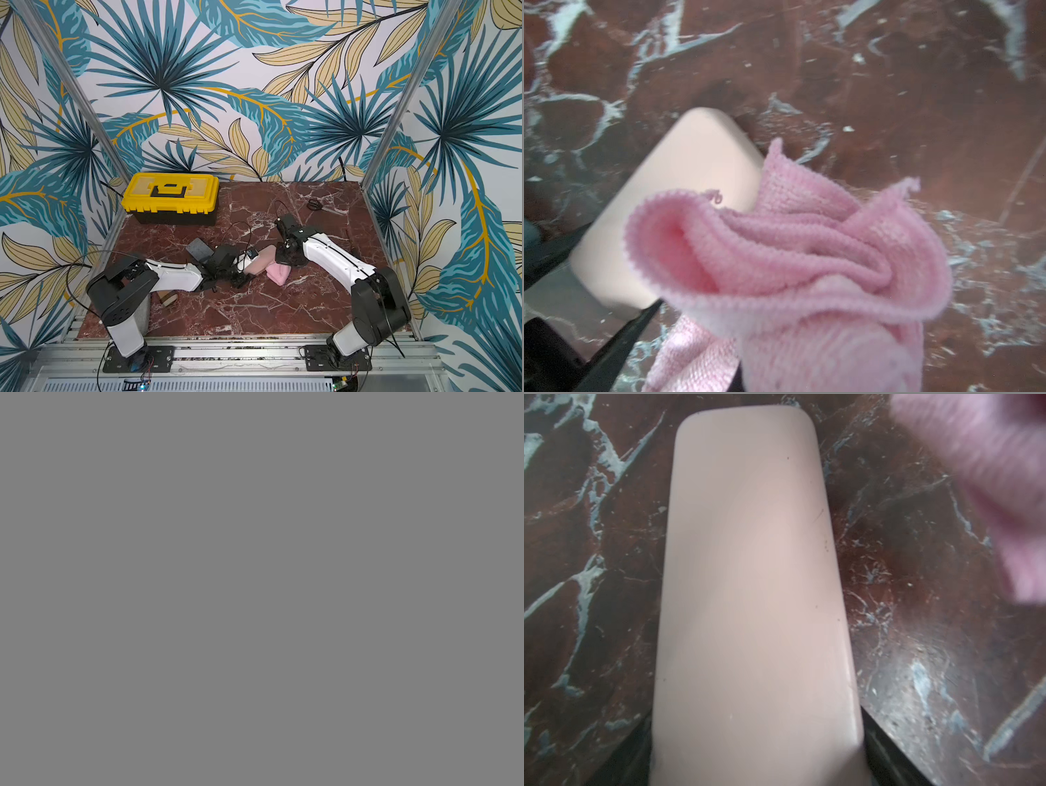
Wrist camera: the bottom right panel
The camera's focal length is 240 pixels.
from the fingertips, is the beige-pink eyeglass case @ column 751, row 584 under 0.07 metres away yes
